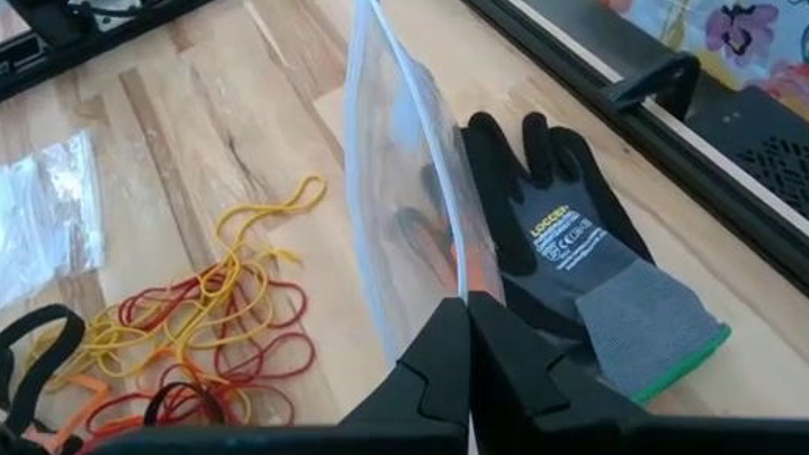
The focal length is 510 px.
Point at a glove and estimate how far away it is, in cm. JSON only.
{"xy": [626, 319], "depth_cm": 29.4}
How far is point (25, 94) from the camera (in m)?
0.538
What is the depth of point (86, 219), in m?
0.431
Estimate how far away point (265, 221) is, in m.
0.402
